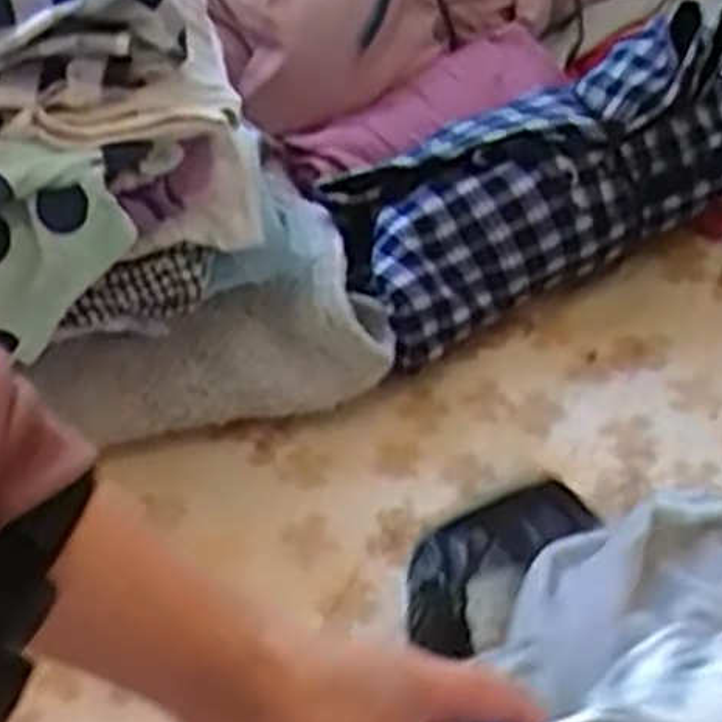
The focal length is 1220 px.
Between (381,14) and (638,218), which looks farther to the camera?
(381,14)

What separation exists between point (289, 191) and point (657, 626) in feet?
1.308

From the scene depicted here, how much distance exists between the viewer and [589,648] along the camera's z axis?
0.507m

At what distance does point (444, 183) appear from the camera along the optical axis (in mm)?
718

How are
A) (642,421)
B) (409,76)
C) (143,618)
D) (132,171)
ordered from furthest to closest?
(409,76)
(642,421)
(132,171)
(143,618)

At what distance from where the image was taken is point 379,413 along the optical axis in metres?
0.714

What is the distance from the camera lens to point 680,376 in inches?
27.49

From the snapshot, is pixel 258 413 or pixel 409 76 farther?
pixel 409 76

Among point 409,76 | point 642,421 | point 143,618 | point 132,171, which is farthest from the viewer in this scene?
point 409,76

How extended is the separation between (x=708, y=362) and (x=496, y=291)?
126mm

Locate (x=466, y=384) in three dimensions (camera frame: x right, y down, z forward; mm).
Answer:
(62, 14, 719)

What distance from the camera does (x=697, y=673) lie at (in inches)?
18.15

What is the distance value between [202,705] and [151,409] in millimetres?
307

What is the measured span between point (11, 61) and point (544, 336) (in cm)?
34.6

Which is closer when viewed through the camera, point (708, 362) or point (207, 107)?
point (207, 107)

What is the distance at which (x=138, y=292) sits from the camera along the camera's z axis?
0.640 metres

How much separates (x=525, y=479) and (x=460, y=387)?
78 mm

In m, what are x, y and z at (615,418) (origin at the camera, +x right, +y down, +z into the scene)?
(0.142, 0.032, 0.691)

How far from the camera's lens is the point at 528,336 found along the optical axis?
74.5 cm

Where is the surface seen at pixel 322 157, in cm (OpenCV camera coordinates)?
(-2.5, -13.3, 79.2)

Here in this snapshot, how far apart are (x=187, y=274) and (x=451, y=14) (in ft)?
1.039

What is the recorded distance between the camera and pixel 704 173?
0.727m

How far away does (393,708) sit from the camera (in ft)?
1.378
